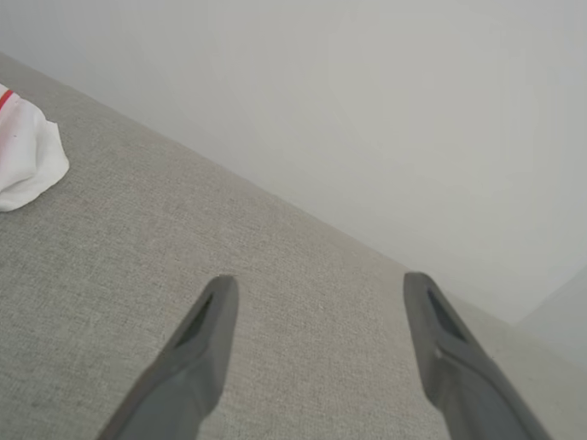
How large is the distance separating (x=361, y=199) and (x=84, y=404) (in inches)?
18.26

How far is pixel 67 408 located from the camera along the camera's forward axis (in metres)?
0.186

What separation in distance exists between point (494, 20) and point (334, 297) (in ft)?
1.285

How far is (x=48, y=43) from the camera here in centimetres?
49.6

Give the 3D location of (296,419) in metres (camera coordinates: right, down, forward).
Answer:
(0.002, 0.109, 0.230)

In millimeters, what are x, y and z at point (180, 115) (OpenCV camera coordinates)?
(-142, -133, 539)

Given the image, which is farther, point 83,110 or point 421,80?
point 421,80

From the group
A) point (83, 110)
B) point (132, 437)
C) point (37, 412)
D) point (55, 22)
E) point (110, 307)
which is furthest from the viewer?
point (55, 22)

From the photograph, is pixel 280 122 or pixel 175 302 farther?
pixel 280 122

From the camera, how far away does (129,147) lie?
357 mm

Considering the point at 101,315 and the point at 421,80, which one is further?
the point at 421,80

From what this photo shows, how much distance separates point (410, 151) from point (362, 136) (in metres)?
0.072

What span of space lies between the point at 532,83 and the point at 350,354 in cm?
44.2

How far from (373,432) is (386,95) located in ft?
1.325

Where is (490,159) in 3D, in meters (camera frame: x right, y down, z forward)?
(0.275, -0.085, 0.565)

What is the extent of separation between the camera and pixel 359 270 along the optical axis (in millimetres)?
372

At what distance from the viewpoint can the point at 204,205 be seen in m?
0.341

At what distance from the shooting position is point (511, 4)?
464 mm

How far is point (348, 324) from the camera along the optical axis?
306mm

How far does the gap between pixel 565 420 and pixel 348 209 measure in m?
0.360

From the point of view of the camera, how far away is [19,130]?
0.272 m

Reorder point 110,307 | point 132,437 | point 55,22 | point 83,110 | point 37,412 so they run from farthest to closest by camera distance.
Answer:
point 55,22
point 83,110
point 110,307
point 37,412
point 132,437

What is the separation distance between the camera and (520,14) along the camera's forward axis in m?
0.469
